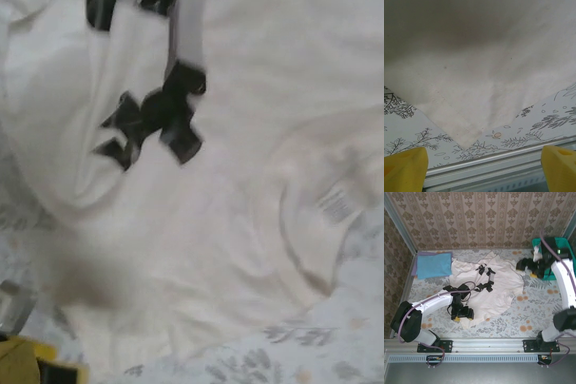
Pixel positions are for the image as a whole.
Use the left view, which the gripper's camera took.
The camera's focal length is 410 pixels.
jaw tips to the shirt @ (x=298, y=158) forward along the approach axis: 25.2 cm
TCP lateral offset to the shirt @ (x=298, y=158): 6.8 cm right
